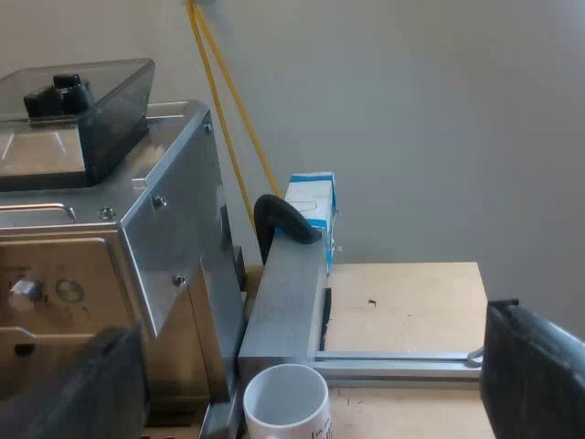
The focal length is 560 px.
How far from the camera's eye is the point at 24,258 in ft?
1.253

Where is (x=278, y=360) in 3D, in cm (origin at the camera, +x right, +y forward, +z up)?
(-2.4, 60.3, -14.2)

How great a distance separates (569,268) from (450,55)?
1.793ft

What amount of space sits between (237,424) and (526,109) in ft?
2.756

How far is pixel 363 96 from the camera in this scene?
1.124 metres

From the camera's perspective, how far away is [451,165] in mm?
1176

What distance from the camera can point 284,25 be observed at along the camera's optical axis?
1075mm

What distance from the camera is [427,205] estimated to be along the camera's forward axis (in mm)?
1231

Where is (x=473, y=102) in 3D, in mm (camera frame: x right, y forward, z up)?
(337, 1099, 248)

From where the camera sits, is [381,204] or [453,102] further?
[381,204]

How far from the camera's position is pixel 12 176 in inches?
16.46

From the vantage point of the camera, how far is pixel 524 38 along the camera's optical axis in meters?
1.024

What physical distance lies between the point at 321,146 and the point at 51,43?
60.1cm

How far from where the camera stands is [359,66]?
109.3cm

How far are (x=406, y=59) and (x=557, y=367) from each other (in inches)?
41.88

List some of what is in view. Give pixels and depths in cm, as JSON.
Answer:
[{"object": "mug", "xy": [285, 402], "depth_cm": 56.3}]

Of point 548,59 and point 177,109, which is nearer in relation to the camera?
point 177,109

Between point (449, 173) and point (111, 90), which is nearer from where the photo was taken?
point (111, 90)
